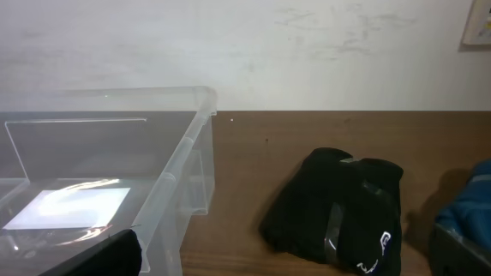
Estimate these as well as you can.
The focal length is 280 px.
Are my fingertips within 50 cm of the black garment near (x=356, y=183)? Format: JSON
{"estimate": true}
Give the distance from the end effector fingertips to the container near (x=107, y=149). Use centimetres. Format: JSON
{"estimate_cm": 37.4}
